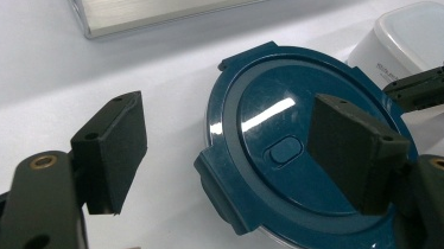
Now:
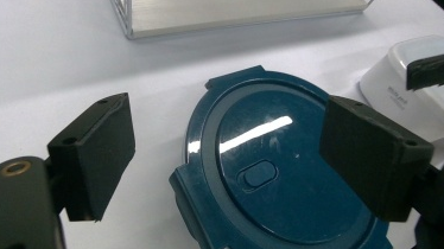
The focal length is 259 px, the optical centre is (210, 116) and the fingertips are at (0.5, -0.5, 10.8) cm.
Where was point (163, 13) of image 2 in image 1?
[123, 6]
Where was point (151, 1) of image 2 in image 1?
out of view
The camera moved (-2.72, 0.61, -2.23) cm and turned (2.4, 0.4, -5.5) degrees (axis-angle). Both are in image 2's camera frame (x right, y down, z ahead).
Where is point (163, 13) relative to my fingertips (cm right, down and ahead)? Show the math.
Same point in image 1: (123, 6)
Lens distortion: small
With the camera's turn undone = (123, 6) rotated by (-2.4, -0.4, 5.5) degrees = (133, 11)
Shift in x = 133 - 163 = -30 px
Pixels from centre = 133 - 210 = -77 px
Depth = (focal length * move right - pixels from centre * move ahead) / shift = (259 * (-2.72) - (-77) * (-2.23)) / (-30) = (-704.48 - 171.71) / (-30) = -876.19 / (-30) = 29.2 cm
Right of the camera = (x - centre x) * depth / focal length = (163 - 210) * 29.2 / 259 = -5.3 cm
Down from the camera = (y - centre y) * depth / focal length = (13 - 116) * 29.2 / 259 = -11.6 cm
From the fingertips = (right, down, depth) - fingertips = (-5.3, -11.6, 29.2) - (0.5, -0.5, 10.8) = (-5.8, -11.1, 18.4) cm
Between the fingers? no
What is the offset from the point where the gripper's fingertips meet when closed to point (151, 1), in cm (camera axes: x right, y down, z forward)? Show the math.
Same point in image 1: out of view, so can't triangulate
Depth by eye ~ 29.8 cm
Right of the camera = (x - centre x) * depth / focal length = (151 - 210) * 29.8 / 259 = -6.8 cm
Down from the camera = (y - centre y) * depth / focal length = (1 - 116) * 29.8 / 259 = -13.2 cm
From the fingertips = (right, down, depth) - fingertips = (-6.8, -13.2, 29.8) - (0.5, -0.5, 10.8) = (-7.3, -12.7, 19.0) cm
Between the fingers? no
